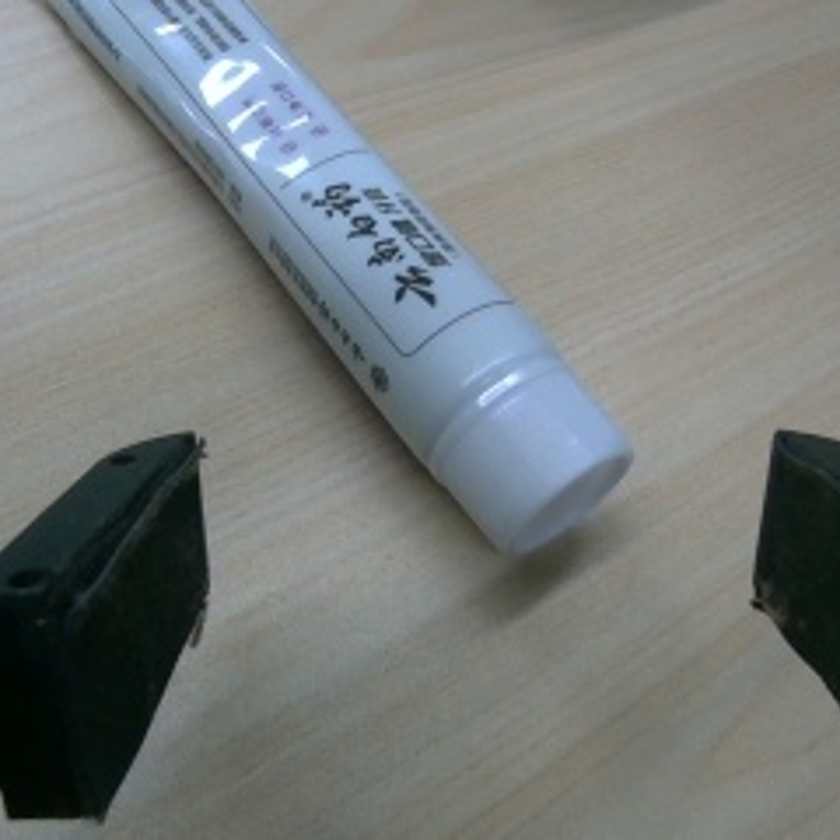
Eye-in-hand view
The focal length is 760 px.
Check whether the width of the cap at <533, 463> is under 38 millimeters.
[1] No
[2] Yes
2
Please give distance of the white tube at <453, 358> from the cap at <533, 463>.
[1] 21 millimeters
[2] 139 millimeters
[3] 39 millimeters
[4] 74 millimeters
1
